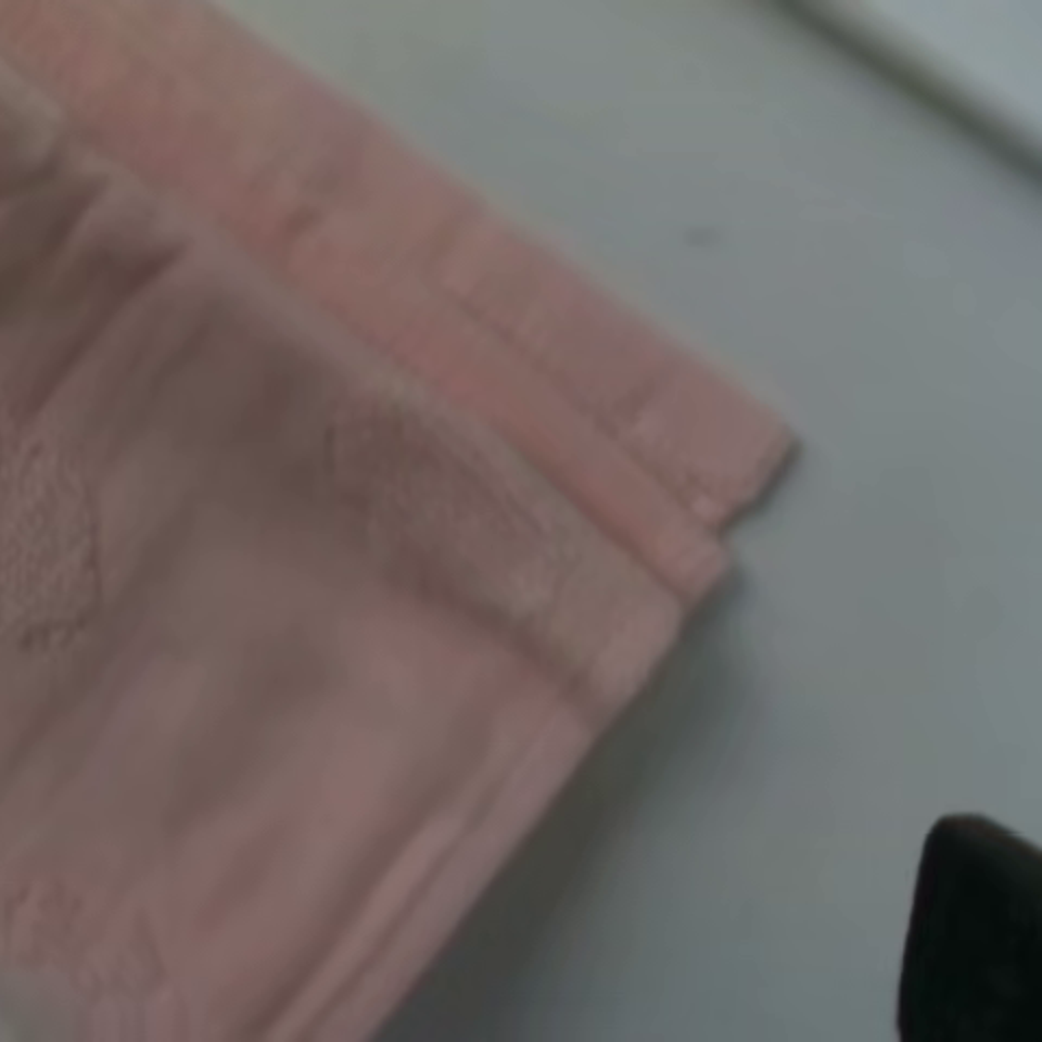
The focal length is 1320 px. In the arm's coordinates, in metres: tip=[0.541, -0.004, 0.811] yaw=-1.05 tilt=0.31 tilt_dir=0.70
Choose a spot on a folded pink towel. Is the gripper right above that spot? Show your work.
Folded pink towel: pixel (196, 632)
Spot straight below the gripper: (379, 704)
Offset right in the image ~ -0.025 m
Offset up in the image ~ 0.009 m
Image right, in the arm's axes = (cos(yaw), sin(yaw)) = (cos(-1.05), sin(-1.05)) = (0.498, -0.867)
Image up, in the arm's axes = (-sin(yaw), cos(yaw)) = (0.867, 0.498)
Move = offset right * image right + offset up * image up = -0.025 * (0.498, -0.867) + 0.009 * (0.867, 0.498) = (-0.005, 0.026) m
New position = tip + move = (0.541, -0.004) + (-0.005, 0.026) = (0.536, 0.022) m
Distance to move = sqrt((-0.005)**2 + 0.026**2) = 0.026 m
Lined up (within 0.02 m)? 0.026 >= 0.02, so no
